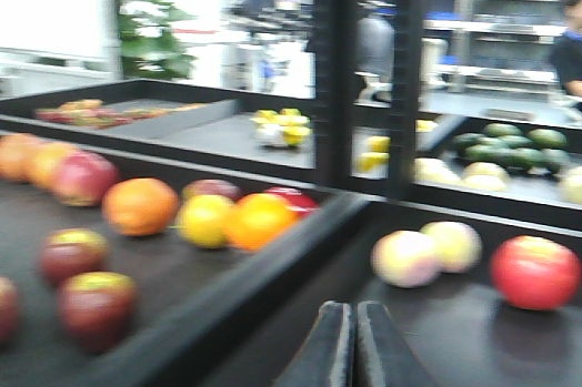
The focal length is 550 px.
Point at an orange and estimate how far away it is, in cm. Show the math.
Location: (139, 206)
Edge pixels: (140, 177), (140, 235)
Apparent size = 235 - 177 = 58 px
Physical size ≈ 9.1 cm
Distance = focal length * physical size / apparent size = 550 * 9.1 / 58 = 86.3 cm
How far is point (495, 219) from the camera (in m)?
0.833
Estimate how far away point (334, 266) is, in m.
0.761
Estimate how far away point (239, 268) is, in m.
0.630
